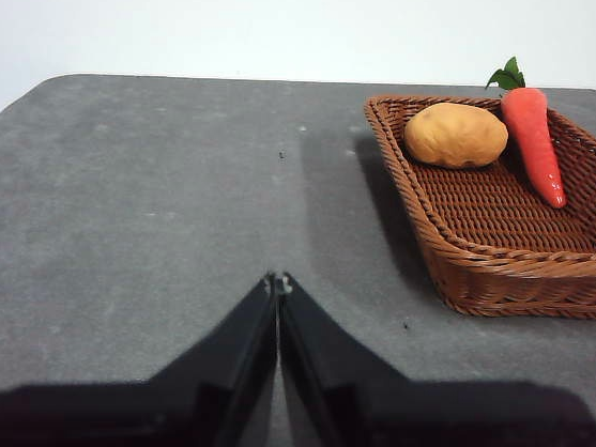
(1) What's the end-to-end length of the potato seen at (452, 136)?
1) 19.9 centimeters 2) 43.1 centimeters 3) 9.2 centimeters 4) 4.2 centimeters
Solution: 3
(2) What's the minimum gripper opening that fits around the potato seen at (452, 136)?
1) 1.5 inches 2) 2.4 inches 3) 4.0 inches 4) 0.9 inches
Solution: 2
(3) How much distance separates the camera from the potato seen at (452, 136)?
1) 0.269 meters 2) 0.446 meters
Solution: 2
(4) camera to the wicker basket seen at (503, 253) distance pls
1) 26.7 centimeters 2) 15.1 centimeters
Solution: 1
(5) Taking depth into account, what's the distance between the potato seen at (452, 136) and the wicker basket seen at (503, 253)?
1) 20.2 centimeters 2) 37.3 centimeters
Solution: 1
